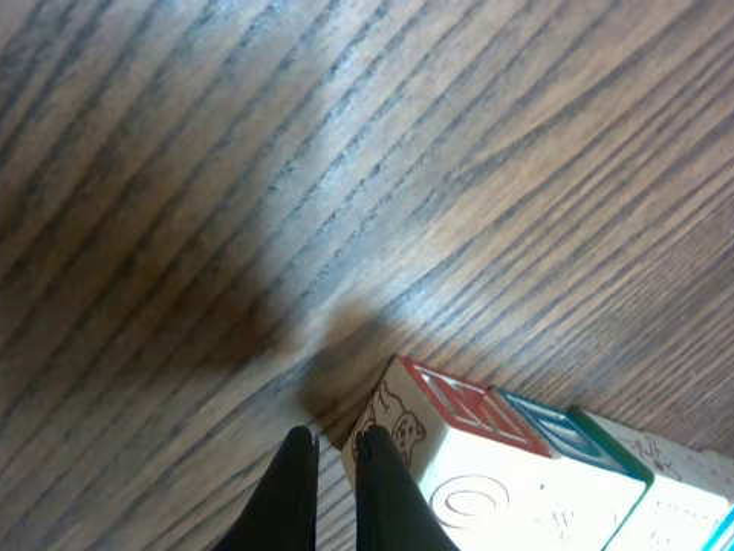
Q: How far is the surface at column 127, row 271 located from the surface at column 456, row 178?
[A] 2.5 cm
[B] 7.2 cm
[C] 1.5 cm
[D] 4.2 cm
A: B
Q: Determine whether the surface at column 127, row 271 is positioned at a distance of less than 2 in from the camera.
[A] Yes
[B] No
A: B
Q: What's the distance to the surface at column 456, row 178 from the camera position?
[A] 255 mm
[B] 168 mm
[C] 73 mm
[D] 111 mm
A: D
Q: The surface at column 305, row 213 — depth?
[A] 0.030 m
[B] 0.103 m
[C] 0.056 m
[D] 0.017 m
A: B
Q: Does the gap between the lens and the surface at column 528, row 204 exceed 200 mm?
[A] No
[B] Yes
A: A
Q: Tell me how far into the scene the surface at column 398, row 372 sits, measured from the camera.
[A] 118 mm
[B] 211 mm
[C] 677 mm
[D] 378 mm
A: A
